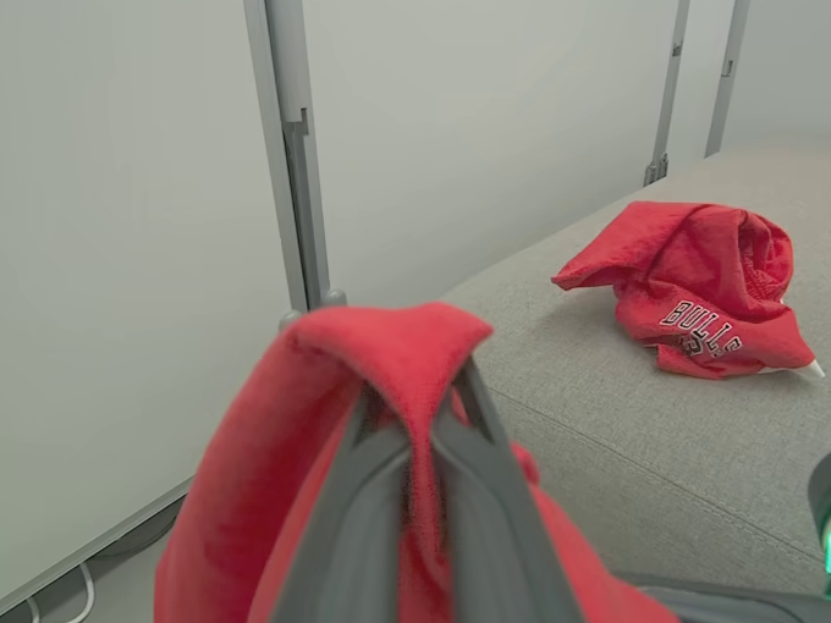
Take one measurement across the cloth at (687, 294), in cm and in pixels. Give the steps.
Actual size: about 13.5 cm
Endpoints: (685, 373), (691, 205)
Apparent size = sqrt((691 - 685)^2 + (373 - 205)^2) = 168 px
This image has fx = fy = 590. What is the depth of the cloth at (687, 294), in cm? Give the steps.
Depth = focal length * actual size / apparent size = 590 * 13.5 / 168 = 47.4 cm
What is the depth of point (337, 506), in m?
0.067
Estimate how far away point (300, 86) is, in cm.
70.9
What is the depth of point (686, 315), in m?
0.458
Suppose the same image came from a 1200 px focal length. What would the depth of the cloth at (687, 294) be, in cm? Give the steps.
Depth = focal length * actual size / apparent size = 1200 * 13.5 / 168 = 96.4 cm
